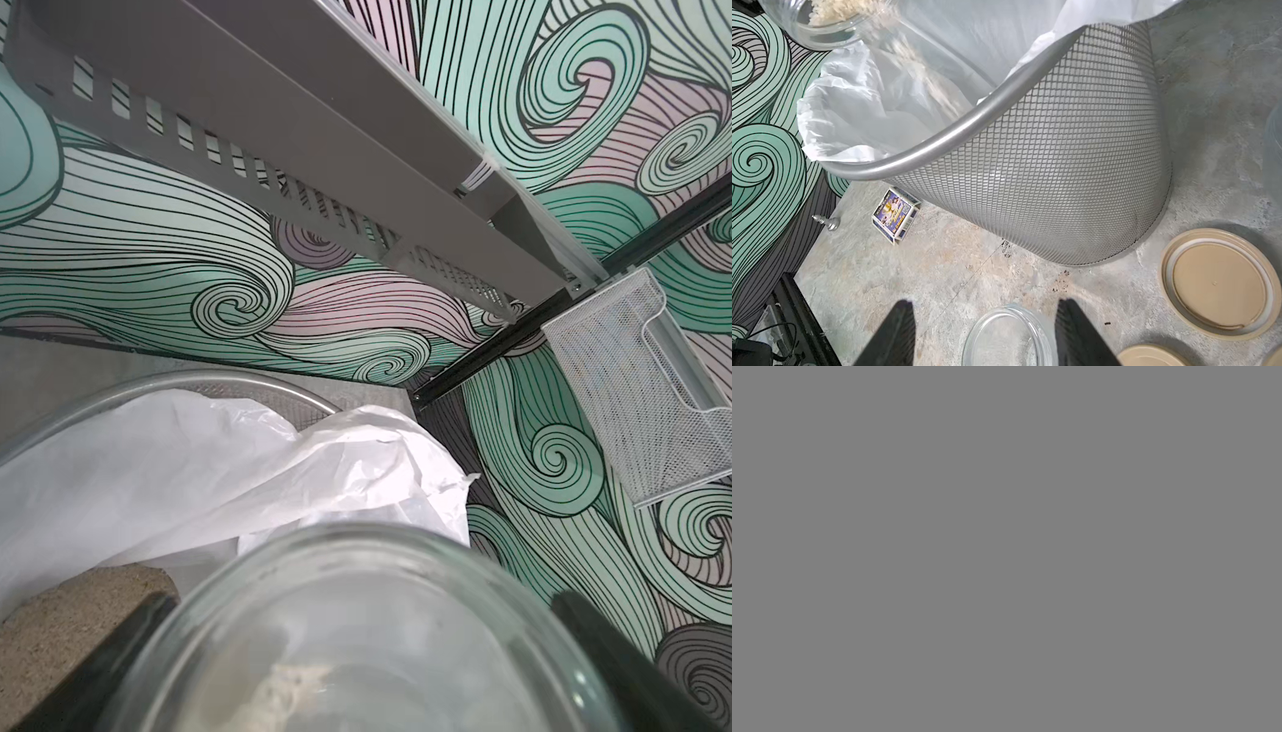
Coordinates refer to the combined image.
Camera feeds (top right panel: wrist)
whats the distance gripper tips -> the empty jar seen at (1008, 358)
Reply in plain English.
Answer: From the end effector fingertips to the empty jar seen at (1008, 358) it is 30.2cm.
